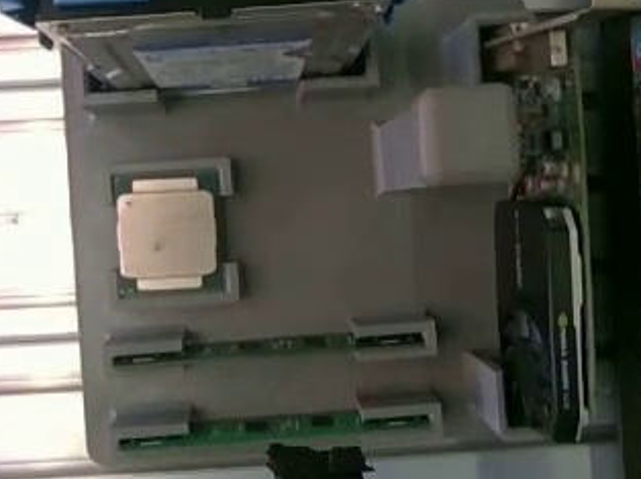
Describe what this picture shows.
A grey tray seen from above holds computer parts, including a processor, two memory sticks, a graphics card and a drive with a label.
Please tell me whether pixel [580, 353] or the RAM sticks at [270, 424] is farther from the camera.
the RAM sticks at [270, 424]
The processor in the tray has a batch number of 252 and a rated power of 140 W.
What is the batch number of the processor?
The processor's batch number is 252.
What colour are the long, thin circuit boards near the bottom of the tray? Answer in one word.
Green
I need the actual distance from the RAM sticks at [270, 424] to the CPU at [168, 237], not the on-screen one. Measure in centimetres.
about 9.6 cm
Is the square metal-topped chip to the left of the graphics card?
Yes, the square metal-topped chip is to the left of the graphics card.
